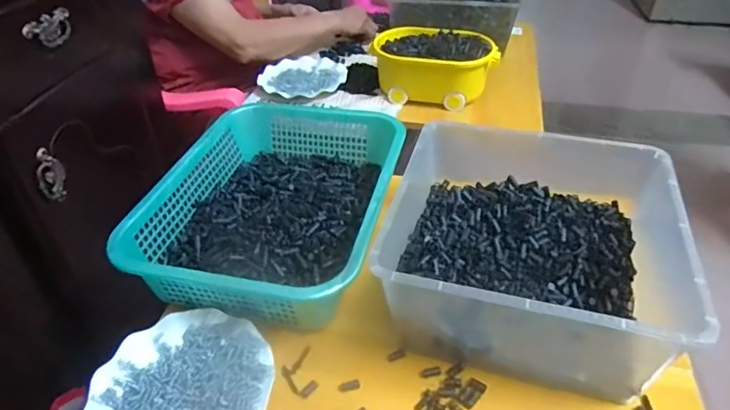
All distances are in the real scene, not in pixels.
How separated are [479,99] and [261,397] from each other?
0.73 meters

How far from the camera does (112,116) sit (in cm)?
85.8

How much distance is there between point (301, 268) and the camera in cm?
61.6

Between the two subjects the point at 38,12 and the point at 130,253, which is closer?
the point at 130,253

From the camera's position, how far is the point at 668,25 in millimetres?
2309

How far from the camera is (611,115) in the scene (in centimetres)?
220.8

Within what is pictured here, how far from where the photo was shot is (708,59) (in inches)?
87.11

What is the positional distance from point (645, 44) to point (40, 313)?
2582mm

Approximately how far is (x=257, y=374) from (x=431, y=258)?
0.738 ft

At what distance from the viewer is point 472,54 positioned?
0.95 meters

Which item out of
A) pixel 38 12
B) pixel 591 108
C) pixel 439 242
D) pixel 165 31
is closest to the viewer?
pixel 439 242

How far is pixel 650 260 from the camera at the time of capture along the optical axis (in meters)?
0.60

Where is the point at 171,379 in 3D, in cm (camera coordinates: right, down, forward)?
(-20.3, 18.2, 54.7)

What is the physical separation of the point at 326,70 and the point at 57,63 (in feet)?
1.75

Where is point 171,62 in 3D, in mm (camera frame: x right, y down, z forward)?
(-444, -329, 1153)

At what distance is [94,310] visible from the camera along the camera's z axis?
0.89 meters

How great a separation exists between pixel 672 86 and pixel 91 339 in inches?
97.63

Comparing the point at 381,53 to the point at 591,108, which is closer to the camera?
the point at 381,53

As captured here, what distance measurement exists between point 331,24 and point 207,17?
28.6 centimetres

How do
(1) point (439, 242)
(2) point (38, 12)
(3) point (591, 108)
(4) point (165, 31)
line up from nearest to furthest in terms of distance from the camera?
(1) point (439, 242)
(2) point (38, 12)
(4) point (165, 31)
(3) point (591, 108)

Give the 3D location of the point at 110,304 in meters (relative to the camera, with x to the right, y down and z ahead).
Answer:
(-0.450, 0.175, 0.915)

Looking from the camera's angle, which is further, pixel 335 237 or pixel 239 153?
pixel 239 153

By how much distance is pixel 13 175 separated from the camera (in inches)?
26.89
